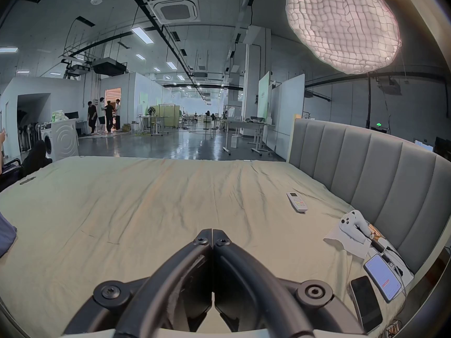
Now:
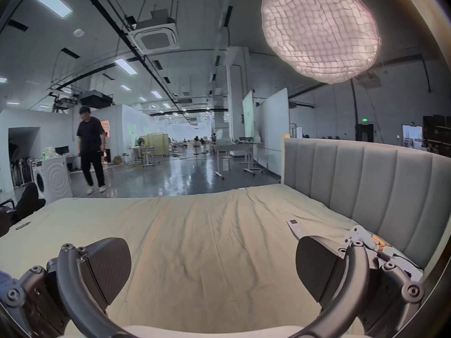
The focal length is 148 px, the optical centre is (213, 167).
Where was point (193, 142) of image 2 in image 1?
[204, 117]
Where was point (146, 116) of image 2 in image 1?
[159, 87]
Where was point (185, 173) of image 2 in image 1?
[193, 145]
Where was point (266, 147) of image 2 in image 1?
[276, 130]
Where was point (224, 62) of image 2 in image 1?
[244, 41]
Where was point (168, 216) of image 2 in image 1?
[172, 174]
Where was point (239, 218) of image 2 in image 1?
[240, 183]
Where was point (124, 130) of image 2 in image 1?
[136, 99]
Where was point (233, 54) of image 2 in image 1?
[254, 33]
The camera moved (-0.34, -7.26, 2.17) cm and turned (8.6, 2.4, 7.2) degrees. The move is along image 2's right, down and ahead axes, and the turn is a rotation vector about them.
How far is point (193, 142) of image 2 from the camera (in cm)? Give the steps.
In image 1: (204, 117)
Lens distortion: small
With the camera's turn undone = (204, 117) rotated by (-8.6, -2.4, -7.2) degrees = (194, 142)
Parallax in x = 194 - 193 = 1 px, too small to triangulate
Estimated depth ~ 667.5 cm
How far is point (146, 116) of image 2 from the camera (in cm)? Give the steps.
In image 1: (159, 87)
Lens distortion: too large to triangulate
Estimated depth ~ 683.5 cm
